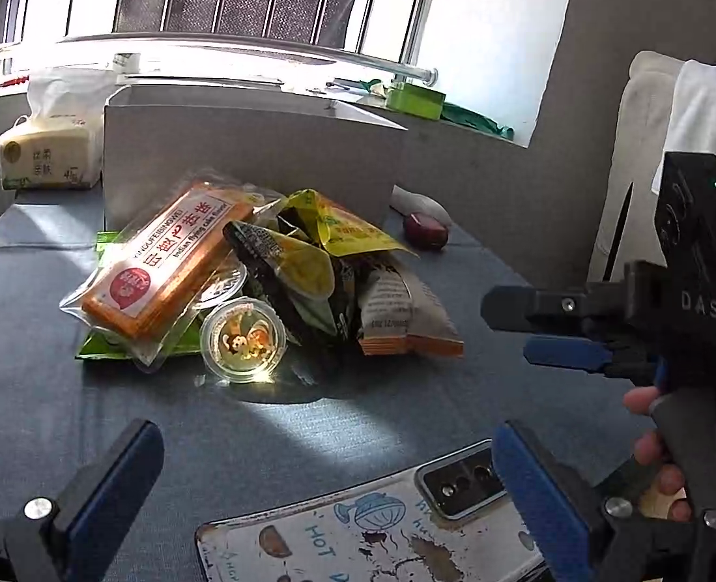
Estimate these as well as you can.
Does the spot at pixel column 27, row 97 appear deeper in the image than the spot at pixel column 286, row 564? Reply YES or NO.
YES
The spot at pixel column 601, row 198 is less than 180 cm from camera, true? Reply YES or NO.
YES
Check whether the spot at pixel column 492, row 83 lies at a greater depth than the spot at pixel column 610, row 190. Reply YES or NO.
YES
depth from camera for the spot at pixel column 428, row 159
69 cm
